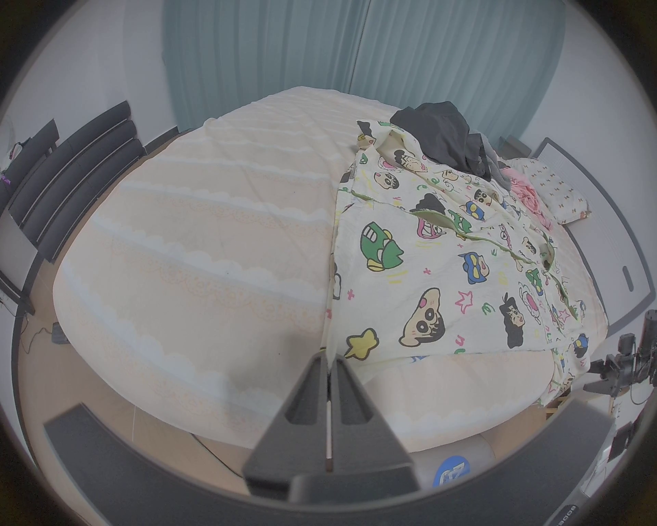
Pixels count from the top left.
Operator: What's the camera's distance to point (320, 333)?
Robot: Roughly 11 centimeters.
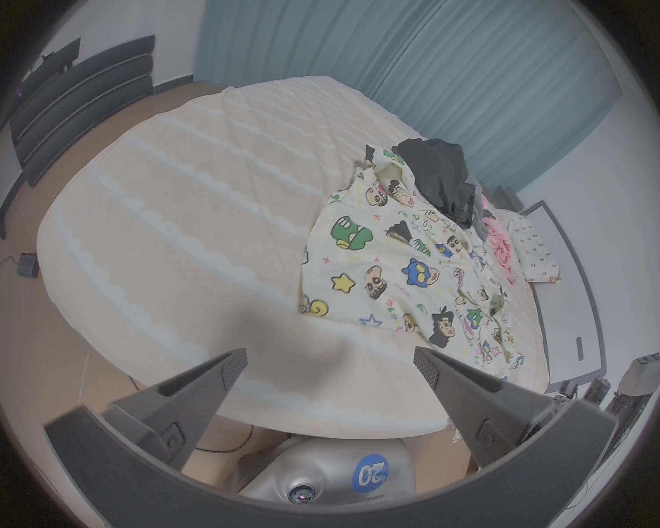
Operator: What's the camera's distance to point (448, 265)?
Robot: Roughly 30 centimeters.
